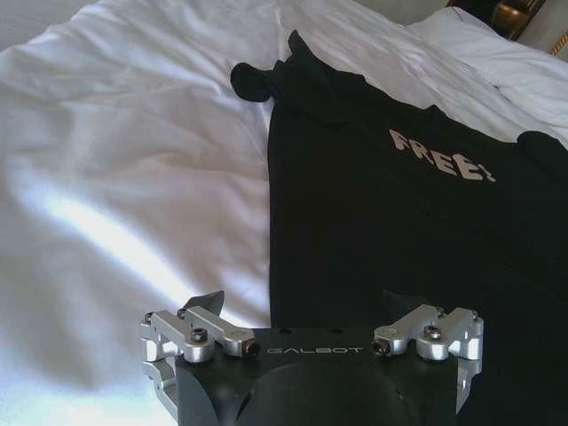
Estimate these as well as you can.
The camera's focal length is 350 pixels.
Q: Next: the T-shirt located at (399, 231) or pixel (104, 351), which is closer to the camera?
A: Pixel (104, 351)
Q: What depth does the camera see pixel (123, 94) at?
A: 335mm
Q: What depth does the camera see pixel (374, 71) at?
A: 717mm
Q: For pixel (153, 29) and pixel (440, 71), which is farther from the camera?
A: Pixel (440, 71)
Q: From where this photo was taken, how far away is pixel (475, 304)?
A: 299mm
Q: Please report the distance between the lens and pixel (469, 43).
A: 1281mm
